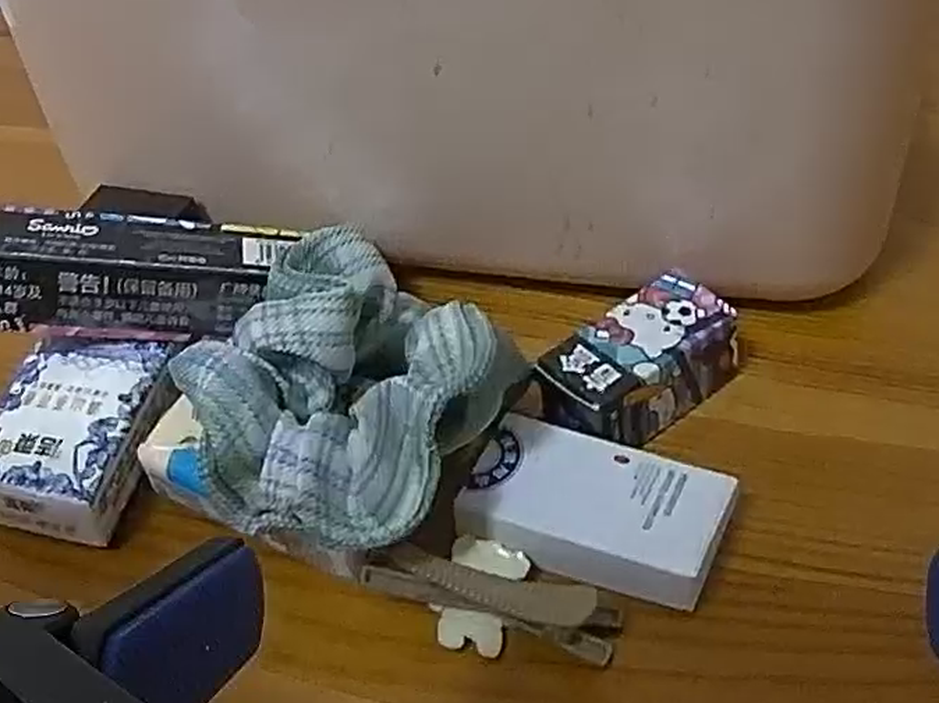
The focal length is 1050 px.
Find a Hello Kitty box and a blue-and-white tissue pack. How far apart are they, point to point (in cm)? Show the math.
Hello Kitty box: at (638, 361), depth ≈ 25.6 cm
Blue-and-white tissue pack: at (64, 436), depth ≈ 24.1 cm
Gap in the image plane ≈ 14.8 cm
Depth gap = 25.6 − 24.1 = 1.5 cm
Distance = √(gap in the image plane² + depth gap²) = √(14.8² + 1.5²) = 14.9 cm
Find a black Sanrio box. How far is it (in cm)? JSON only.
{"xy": [113, 270], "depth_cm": 25.3}
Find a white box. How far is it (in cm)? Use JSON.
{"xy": [616, 508], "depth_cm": 23.4}
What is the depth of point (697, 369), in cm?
26.8
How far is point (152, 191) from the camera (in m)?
0.30
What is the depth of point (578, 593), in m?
0.22
